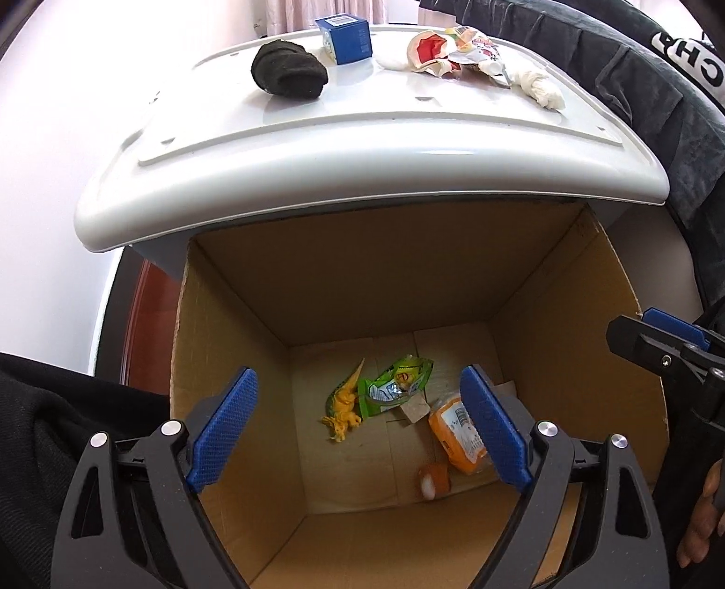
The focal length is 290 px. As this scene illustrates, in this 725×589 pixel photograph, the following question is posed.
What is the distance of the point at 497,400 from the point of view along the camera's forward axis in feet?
0.27

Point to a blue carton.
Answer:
(346, 39)

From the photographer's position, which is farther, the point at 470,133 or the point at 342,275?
the point at 342,275

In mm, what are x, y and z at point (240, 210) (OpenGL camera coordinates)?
(-71, 49, -152)

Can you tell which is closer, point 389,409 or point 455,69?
point 455,69

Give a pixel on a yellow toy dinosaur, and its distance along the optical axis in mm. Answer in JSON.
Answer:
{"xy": [342, 407], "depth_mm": 384}

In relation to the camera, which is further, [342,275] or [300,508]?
[300,508]

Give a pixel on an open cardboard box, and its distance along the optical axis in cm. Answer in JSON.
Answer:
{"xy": [227, 366], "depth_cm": 22.5}

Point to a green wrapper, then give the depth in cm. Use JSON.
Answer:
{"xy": [396, 386], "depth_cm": 38.4}

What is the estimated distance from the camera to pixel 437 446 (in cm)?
37.8

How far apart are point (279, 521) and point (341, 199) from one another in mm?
322

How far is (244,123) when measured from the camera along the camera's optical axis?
181mm

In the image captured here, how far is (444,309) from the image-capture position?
0.39 m

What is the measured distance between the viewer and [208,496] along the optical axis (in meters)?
0.14

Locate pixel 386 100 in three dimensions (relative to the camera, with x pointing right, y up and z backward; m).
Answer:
(0.019, 0.152, -0.189)

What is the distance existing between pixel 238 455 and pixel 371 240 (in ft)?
0.70

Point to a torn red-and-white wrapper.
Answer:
[451, 52]

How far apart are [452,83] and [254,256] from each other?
24.7cm

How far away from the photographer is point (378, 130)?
0.17 meters

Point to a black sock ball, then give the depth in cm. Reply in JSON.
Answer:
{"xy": [289, 70], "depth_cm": 15.8}

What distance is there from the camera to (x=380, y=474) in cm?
36.4

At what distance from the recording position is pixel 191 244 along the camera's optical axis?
187mm

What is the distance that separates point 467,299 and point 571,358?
0.16 m
